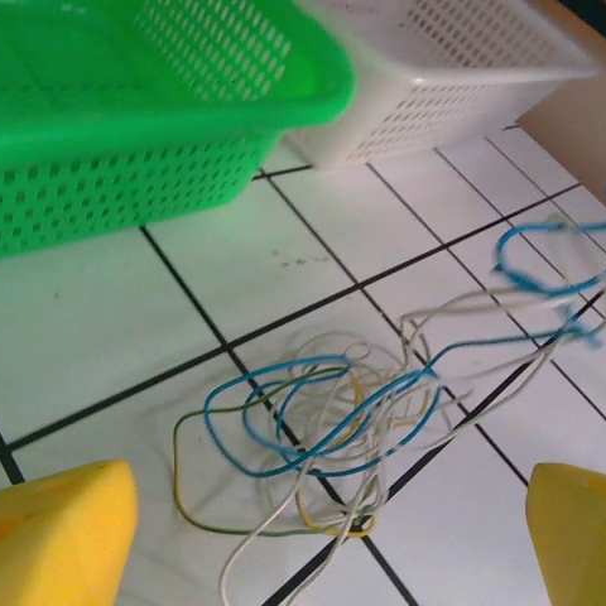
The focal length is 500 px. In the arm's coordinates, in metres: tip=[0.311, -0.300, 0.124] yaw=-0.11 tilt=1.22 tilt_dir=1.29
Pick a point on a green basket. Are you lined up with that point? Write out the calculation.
Green basket: pixel (86, 119)
Where the gripper would land, going straight down: (191, 604)
Error right in the image ≈ -0.075 m
Error up in the image ≈ 0.106 m
Image right, in the arm's axes = (cos(yaw), sin(yaw)) = (cos(-0.11), sin(-0.11)) = (0.994, -0.110)
Image up, in the arm's axes = (-sin(yaw), cos(yaw)) = (0.110, 0.994)
Move = error right · image right + error up · image up = -0.075 · (0.994, -0.110) + 0.106 · (0.110, 0.994) = (-0.063, 0.114) m
New position = tip + move = (0.311, -0.300) + (-0.063, 0.114) = (0.248, -0.186) m
Length of the move = √((-0.063)² + 0.114²) = 0.130 m
Lined up (within 0.02 m)? 0.130 ≥ 0.02, so no
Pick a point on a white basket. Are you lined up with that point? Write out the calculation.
White basket: pixel (450, 70)
Where the gripper would land, going straight down: (191, 604)
Error right in the image ≈ 0.077 m
Error up in the image ≈ 0.256 m
Image right, in the arm's axes = (cos(yaw), sin(yaw)) = (cos(-0.11), sin(-0.11)) = (0.994, -0.110)
Image up, in the arm's axes = (-sin(yaw), cos(yaw)) = (0.110, 0.994)
Move = error right · image right + error up · image up = 0.077 · (0.994, -0.110) + 0.256 · (0.110, 0.994) = (0.105, 0.246) m
New position = tip + move = (0.311, -0.300) + (0.105, 0.246) = (0.416, -0.054) m
Length of the move = √(0.105² + 0.246²) = 0.267 m
Lined up (within 0.02 m)? 0.267 ≥ 0.02, so no
